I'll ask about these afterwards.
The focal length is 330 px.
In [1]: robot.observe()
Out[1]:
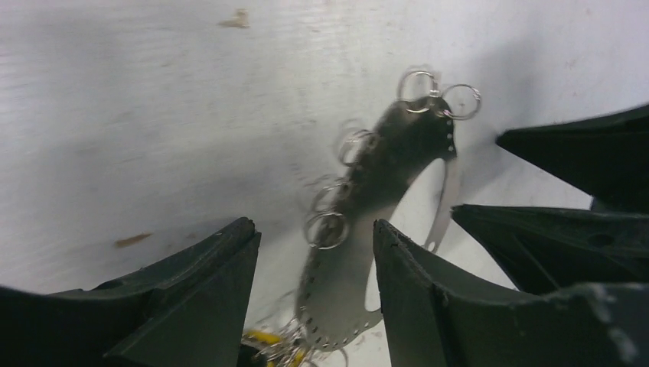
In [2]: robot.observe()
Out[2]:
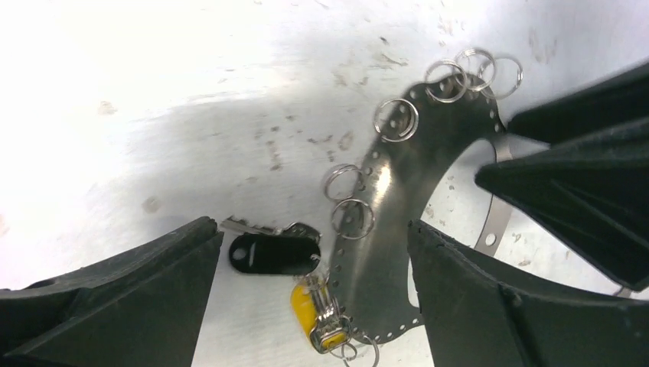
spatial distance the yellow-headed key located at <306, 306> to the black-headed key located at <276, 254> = 4.0 centimetres.
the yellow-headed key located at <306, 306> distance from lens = 18.9 centimetres.
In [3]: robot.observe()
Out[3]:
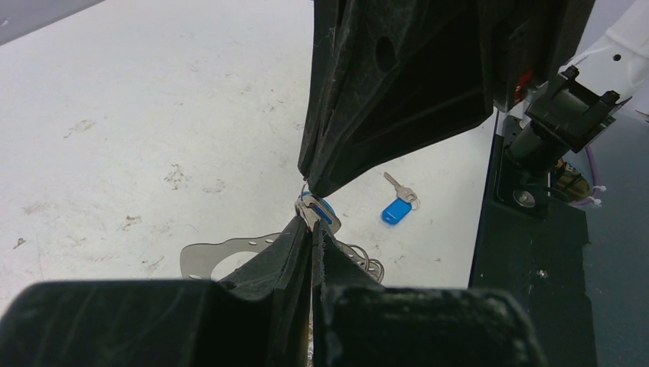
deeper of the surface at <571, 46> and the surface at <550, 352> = The surface at <550, 352>.
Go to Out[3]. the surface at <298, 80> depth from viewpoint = 52.7 centimetres.
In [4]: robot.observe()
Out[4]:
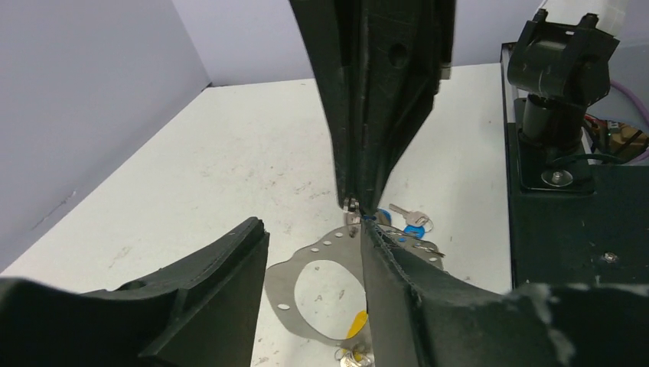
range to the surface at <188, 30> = 86.4 centimetres.
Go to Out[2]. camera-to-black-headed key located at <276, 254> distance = 17.3 centimetres.
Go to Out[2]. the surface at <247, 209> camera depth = 16.8 centimetres.
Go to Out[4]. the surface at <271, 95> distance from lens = 75.0 centimetres.
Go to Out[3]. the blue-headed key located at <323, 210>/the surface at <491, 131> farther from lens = The surface at <491, 131>.
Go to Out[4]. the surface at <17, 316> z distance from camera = 3.4 centimetres.
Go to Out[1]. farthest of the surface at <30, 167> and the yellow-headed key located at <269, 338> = The yellow-headed key located at <269, 338>.
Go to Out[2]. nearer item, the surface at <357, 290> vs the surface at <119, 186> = The surface at <119, 186>.
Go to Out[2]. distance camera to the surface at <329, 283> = 19.1 centimetres.
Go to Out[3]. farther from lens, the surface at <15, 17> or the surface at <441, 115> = The surface at <15, 17>.
